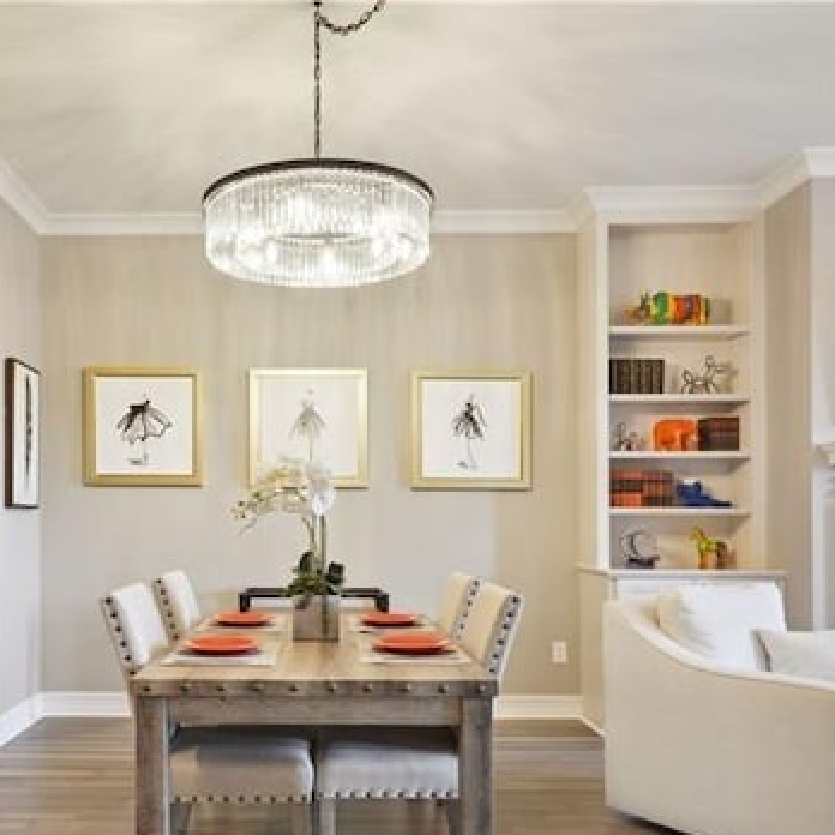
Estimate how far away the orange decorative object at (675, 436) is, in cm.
484.8
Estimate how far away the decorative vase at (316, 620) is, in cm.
294.9
